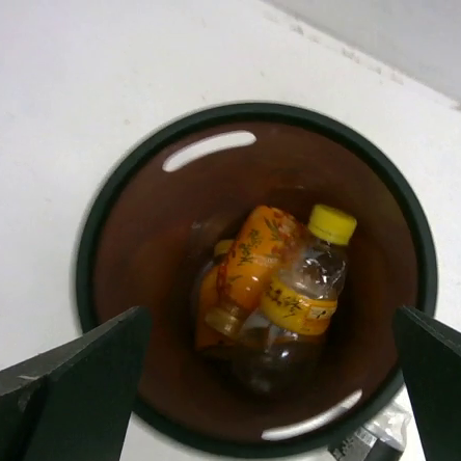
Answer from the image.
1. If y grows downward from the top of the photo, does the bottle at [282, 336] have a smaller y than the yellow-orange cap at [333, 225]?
No
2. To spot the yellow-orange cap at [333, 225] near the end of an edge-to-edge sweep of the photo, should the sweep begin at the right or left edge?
Left
